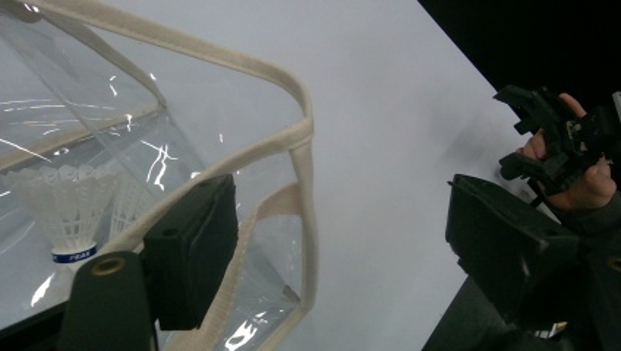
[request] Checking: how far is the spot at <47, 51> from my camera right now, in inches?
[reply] Roughly 11.4 inches.
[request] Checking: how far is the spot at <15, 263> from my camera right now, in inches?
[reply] Roughly 9.1 inches.
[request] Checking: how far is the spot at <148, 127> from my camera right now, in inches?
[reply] Roughly 11.9 inches.
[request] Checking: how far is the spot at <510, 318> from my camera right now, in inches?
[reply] Roughly 2.9 inches.
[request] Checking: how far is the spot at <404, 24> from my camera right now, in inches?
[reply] Roughly 21.3 inches.
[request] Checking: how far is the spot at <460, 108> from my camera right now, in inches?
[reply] Roughly 20.2 inches.
